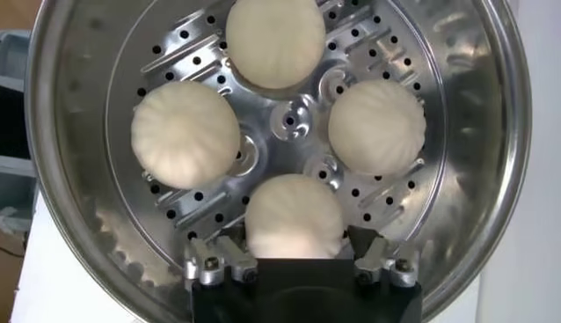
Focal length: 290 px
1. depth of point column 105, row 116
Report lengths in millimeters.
211
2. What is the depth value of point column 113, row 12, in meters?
0.197
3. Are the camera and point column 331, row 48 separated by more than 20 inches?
nope
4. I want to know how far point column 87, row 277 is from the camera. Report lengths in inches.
13.9
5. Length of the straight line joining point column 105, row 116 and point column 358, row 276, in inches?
7.9
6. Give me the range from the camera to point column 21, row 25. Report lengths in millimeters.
1043
